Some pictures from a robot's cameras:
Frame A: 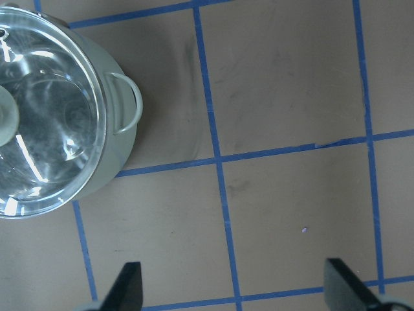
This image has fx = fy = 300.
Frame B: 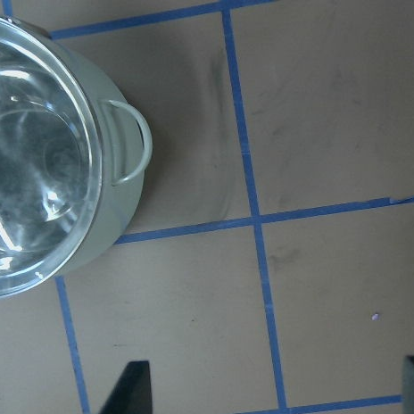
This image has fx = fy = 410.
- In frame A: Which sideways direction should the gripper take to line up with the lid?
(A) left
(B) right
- (A) left
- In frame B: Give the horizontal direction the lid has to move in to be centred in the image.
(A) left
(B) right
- (B) right
